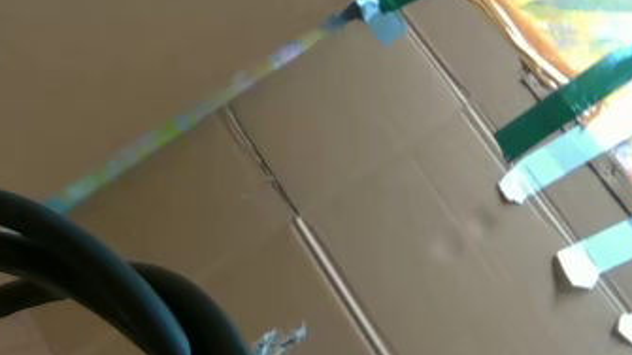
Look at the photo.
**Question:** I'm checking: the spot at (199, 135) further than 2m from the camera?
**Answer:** No

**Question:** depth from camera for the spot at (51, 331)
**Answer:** 0.925m

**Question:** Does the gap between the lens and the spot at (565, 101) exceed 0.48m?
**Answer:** Yes

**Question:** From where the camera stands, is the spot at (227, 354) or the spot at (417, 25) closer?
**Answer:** The spot at (227, 354)

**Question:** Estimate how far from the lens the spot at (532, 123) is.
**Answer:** 0.919m

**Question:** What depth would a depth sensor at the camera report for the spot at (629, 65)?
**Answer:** 0.924m

